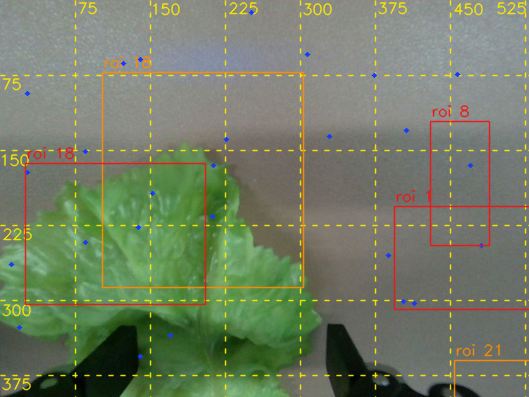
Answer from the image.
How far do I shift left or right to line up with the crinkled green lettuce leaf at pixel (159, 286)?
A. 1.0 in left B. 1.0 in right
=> A.
